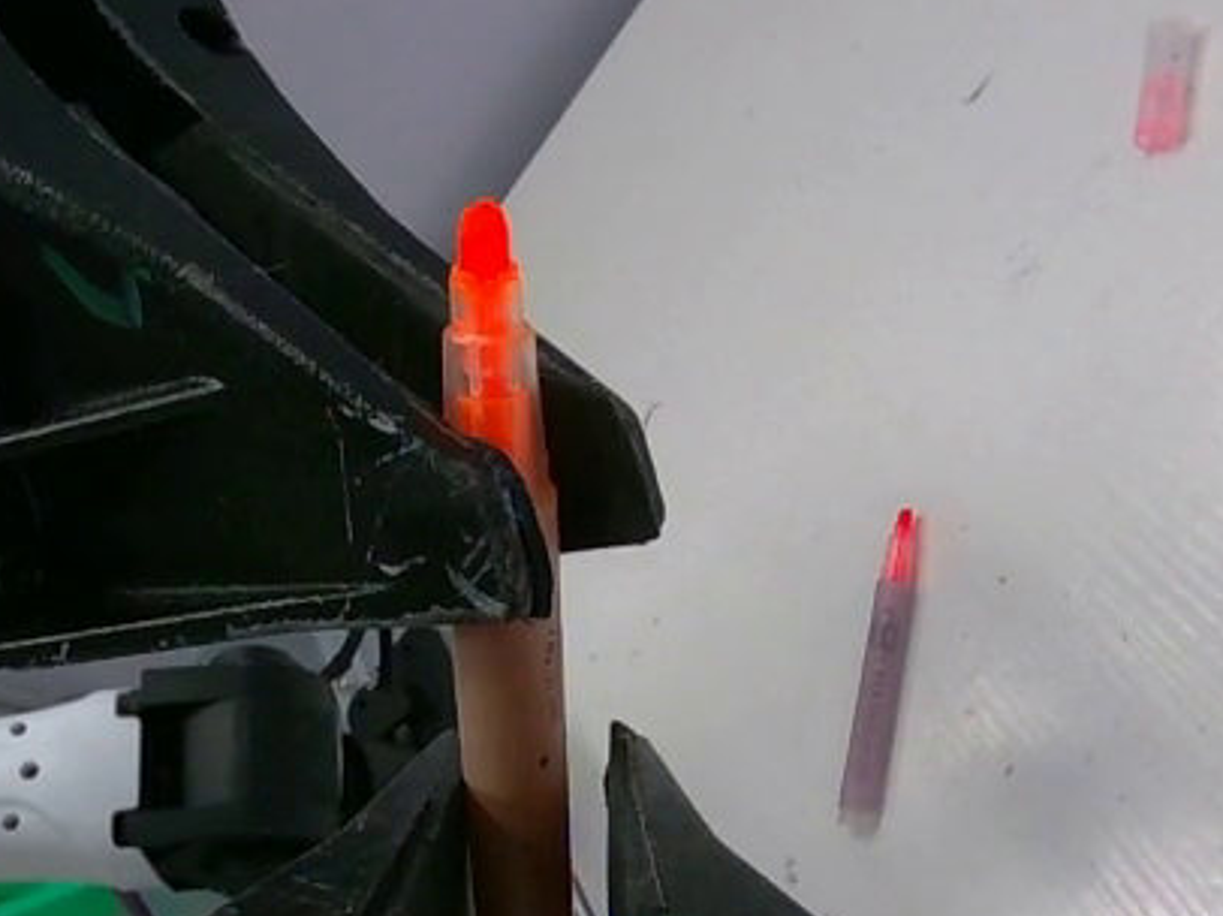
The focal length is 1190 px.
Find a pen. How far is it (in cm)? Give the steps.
Position in the image: (884, 661)
Edges: (856, 832), (910, 511)
Size in the image = sqrt((910 - 856)^2 + (832 - 511)^2) = 326 px
Real size ≈ 10.7 cm
Depth = focal length * real size / size in the image = 1190 * 10.7 / 326 = 39.1 cm
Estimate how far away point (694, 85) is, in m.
0.53
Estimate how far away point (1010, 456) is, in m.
0.38
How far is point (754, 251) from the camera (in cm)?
48.1
